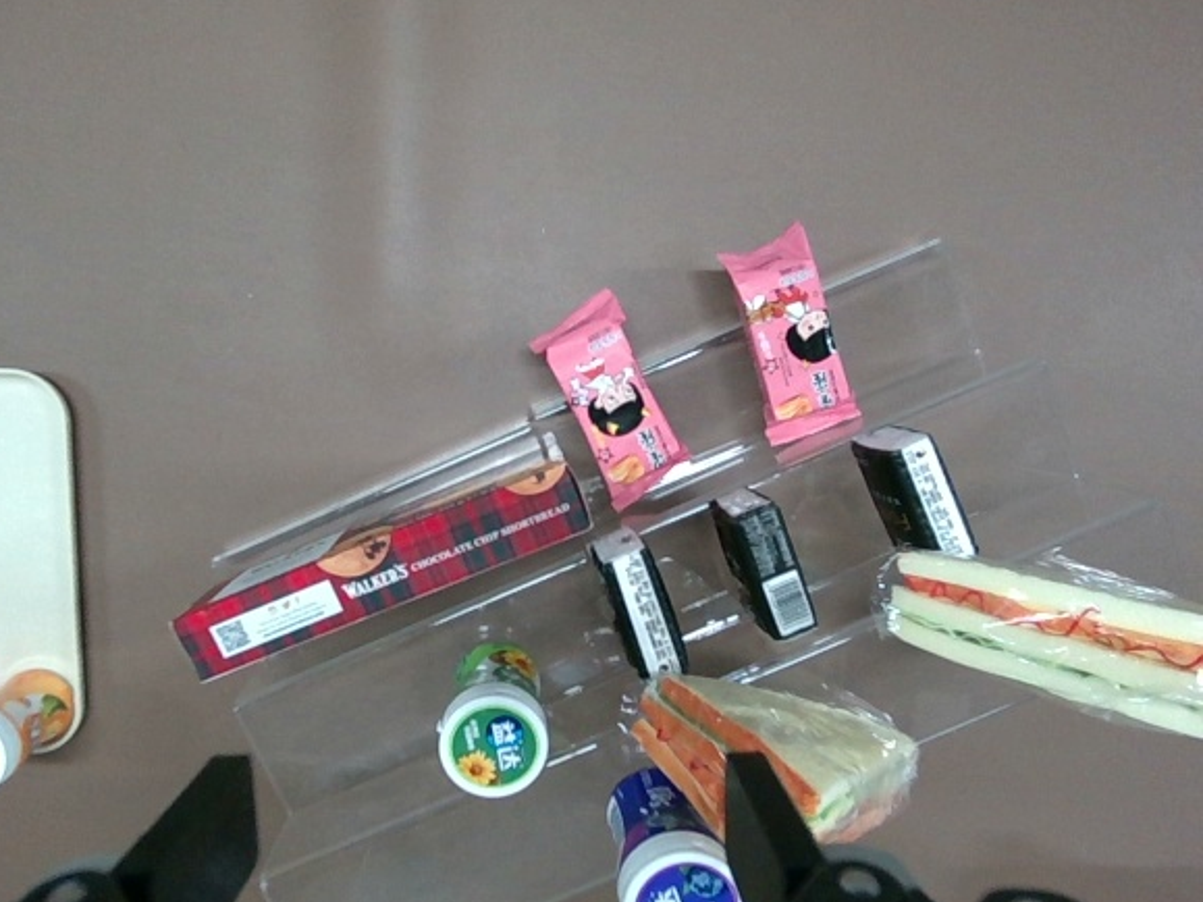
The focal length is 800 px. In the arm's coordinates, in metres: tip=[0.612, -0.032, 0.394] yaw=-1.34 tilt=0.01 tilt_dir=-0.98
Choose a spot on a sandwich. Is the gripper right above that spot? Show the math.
Sandwich: pixel (1123, 651)
Going straight down, the gripper lands at: (525, 518)
Gap right in the picture ≈ 0.259 m
Gap up in the picture ≈ -0.048 m
Picture right, in the arm's axes = (cos(yaw), sin(yaw)) = (cos(-1.34), sin(-1.34)) = (0.229, -0.973)
Picture up, in the arm's axes = (-sin(yaw), cos(yaw)) = (0.973, 0.229)
Move = gap right × picture right + gap up × picture up = 0.259 × (0.229, -0.973) + (-0.048) × (0.973, 0.229) = (0.013, -0.263) m
Target = tip + move = (0.612, -0.032) + (0.013, -0.263) = (0.625, -0.295) m
Length of the move = √(0.013² + (-0.263)²) = 0.263 m
Lined up (within 0.02 m)? 0.263 ≥ 0.02, so no
